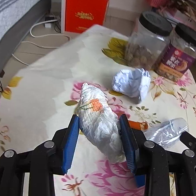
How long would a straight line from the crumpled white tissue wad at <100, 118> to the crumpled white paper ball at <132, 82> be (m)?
0.231
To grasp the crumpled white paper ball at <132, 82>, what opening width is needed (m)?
0.085
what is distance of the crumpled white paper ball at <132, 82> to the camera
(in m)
0.324
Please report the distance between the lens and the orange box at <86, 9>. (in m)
0.759
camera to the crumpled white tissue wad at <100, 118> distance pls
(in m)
0.110
